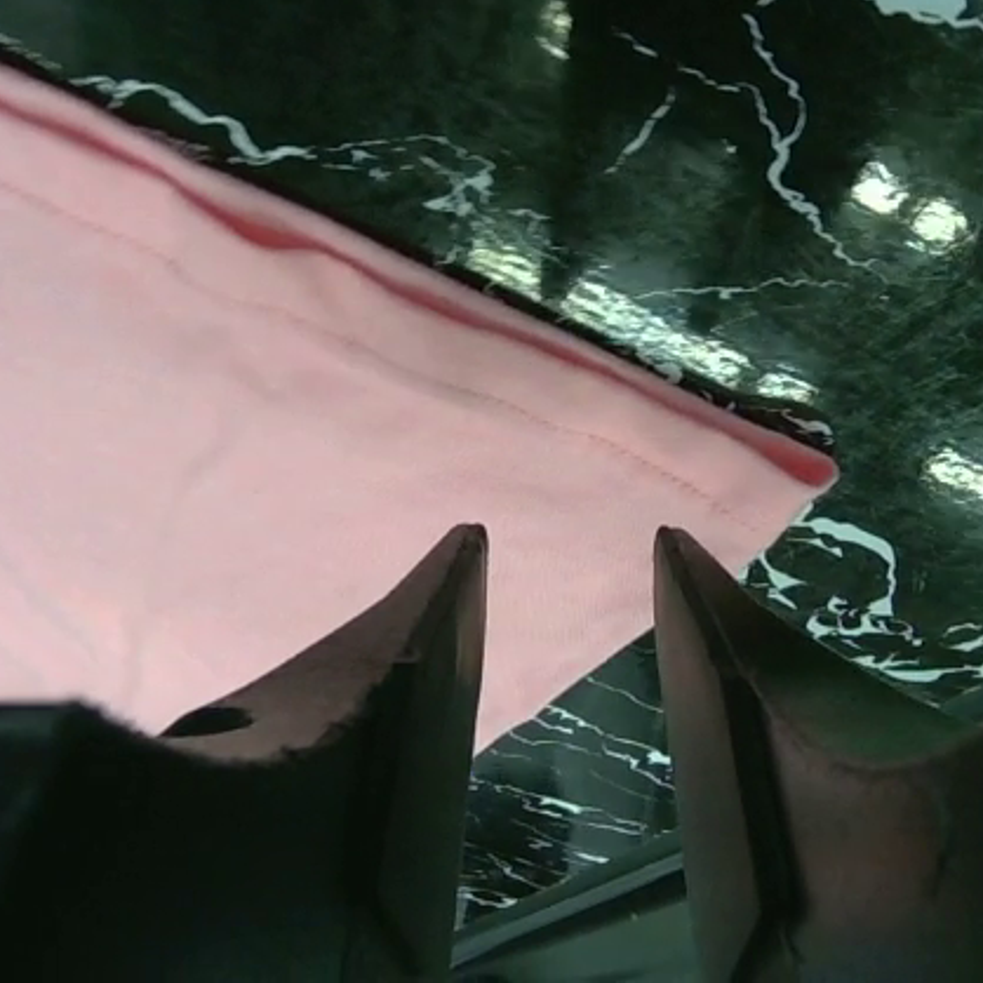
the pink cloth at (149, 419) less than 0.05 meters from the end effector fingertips no
